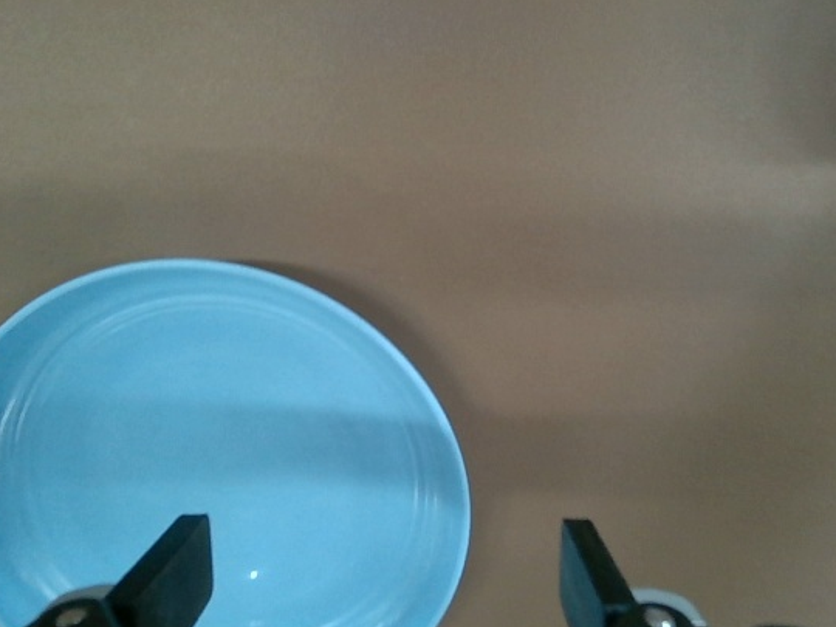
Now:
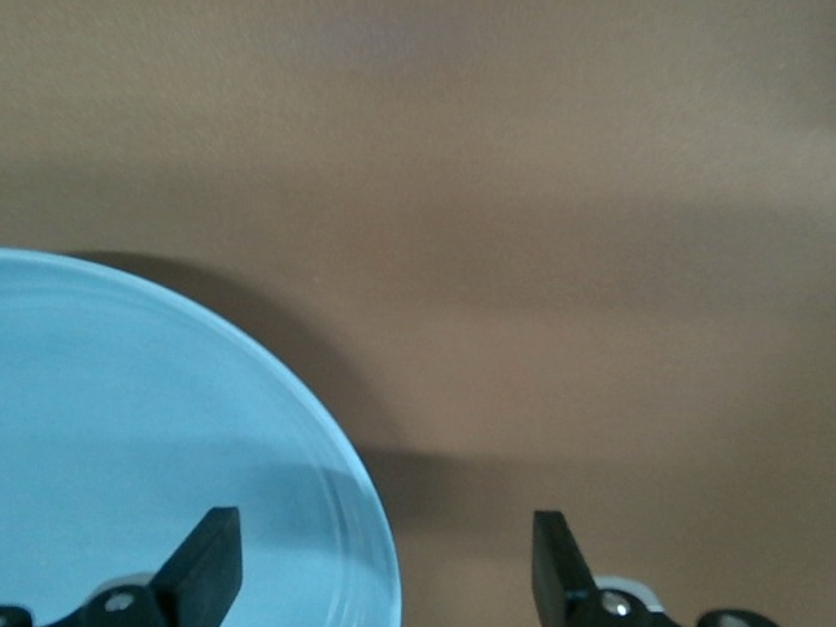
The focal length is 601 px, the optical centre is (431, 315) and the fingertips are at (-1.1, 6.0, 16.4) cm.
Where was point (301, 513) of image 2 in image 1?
[388, 459]
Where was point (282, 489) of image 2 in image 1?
[375, 440]
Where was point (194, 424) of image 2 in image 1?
[307, 390]
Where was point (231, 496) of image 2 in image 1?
[334, 447]
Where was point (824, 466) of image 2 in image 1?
[785, 416]
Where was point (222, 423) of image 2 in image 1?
[329, 388]
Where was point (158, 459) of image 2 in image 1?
[278, 418]
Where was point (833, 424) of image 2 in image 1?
[791, 384]
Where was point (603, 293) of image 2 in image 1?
[613, 284]
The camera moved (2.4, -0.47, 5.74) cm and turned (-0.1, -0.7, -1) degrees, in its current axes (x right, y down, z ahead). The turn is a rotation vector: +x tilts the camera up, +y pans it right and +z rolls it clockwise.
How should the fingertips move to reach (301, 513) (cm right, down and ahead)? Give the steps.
Match in image 1: (388, 459)
Lens distortion: small
Corrected for the turn = (388, 459) rotated by (0.1, 0.7, 1) degrees = (393, 457)
Disparity in x = 393 - 301 = 92 px
Pixels from centre = 393 - 431 = -38 px
Depth = (focal length * move right - pixels from centre * move ahead) / disparity = (601 * 2.4 - (-38) * 5.74) / 92 = (1442.4 - (-218.12)) / 92 = 1660.52 / 92 = 18.0 cm
Right of the camera = (x - centre x) * depth / focal length = (301 - 431) * 18.0 / 601 = -3.9 cm
Down from the camera = (y - centre y) * depth / focal length = (513 - 315) * 18.0 / 601 = 5.9 cm
Offset = (right, down, depth) - fingertips = (-3.9, 5.9, 18.0) - (-1.1, 6.0, 16.4) = (-2.8, -0.1, 1.6) cm
Would closing now pinch that exact spot? no
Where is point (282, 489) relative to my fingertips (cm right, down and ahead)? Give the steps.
Match in image 1: (375, 440)
Lens distortion: small
Corrected for the turn = (375, 440) rotated by (0.1, 0.7, 1) degrees = (380, 438)
Disparity in x = 380 - 282 = 98 px
Pixels from centre = 380 - 431 = -51 px
Depth = (focal length * move right - pixels from centre * move ahead) / disparity = (601 * 2.4 - (-51) * 5.74) / 98 = (1442.4 - (-292.74)) / 98 = 1735.14 / 98 = 17.7 cm
Right of the camera = (x - centre x) * depth / focal length = (282 - 431) * 17.7 / 601 = -4.4 cm
Down from the camera = (y - centre y) * depth / focal length = (489 - 315) * 17.7 / 601 = 5.1 cm
Offset = (right, down, depth) - fingertips = (-4.4, 5.1, 17.7) - (-1.1, 6.0, 16.4) = (-3.3, -0.9, 1.3) cm
Would closing now pinch that exact spot? maybe
